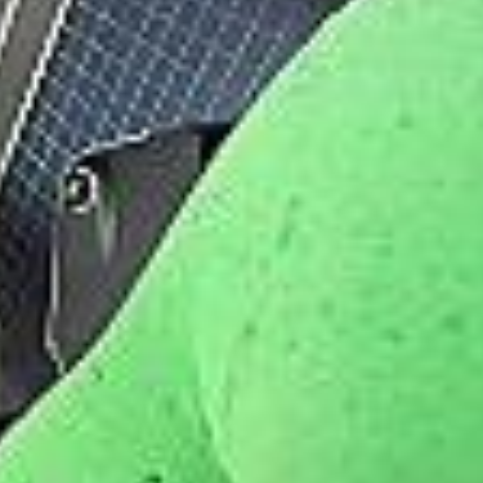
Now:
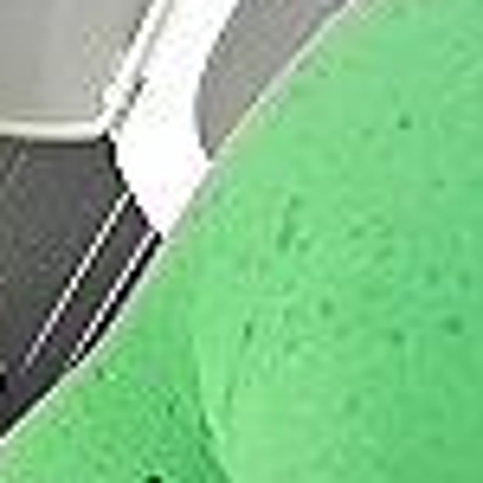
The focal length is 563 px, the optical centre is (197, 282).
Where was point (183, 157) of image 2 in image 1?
out of view
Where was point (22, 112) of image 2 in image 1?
out of view
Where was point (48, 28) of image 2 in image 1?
out of view
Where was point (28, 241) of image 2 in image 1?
out of view
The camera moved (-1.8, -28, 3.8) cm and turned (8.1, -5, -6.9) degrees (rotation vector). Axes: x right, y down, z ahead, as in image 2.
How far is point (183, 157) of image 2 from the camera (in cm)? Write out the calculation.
Match in image 1: out of view, so can't triangulate
Depth ≈ 55.0 cm
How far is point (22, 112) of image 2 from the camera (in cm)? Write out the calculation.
Match in image 1: out of view, so can't triangulate
Depth ≈ 55.2 cm
